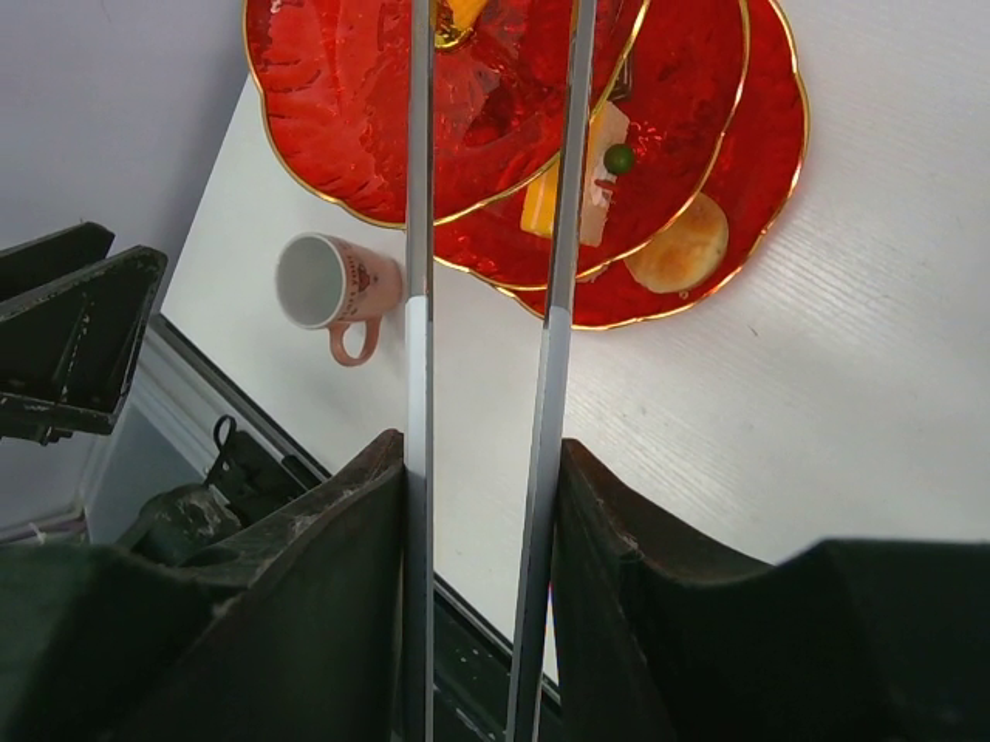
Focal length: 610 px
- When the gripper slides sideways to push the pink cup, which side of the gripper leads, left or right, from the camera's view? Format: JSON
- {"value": "left"}
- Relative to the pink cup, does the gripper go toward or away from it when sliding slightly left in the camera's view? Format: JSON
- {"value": "toward"}
